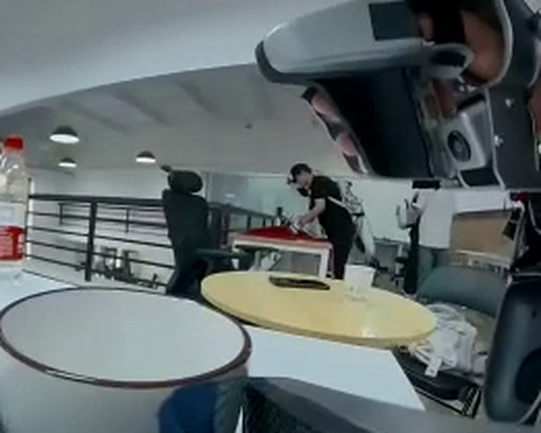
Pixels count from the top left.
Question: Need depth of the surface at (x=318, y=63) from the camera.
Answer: About 155 millimeters.

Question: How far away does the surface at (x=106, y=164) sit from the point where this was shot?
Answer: About 5506 millimeters.

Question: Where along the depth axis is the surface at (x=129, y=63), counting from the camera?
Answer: About 2691 millimeters.

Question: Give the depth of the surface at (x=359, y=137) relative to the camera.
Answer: About 194 millimeters.

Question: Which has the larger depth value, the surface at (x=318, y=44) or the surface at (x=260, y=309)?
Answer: The surface at (x=260, y=309).

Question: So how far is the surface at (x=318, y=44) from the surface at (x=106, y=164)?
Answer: About 6281 millimeters.

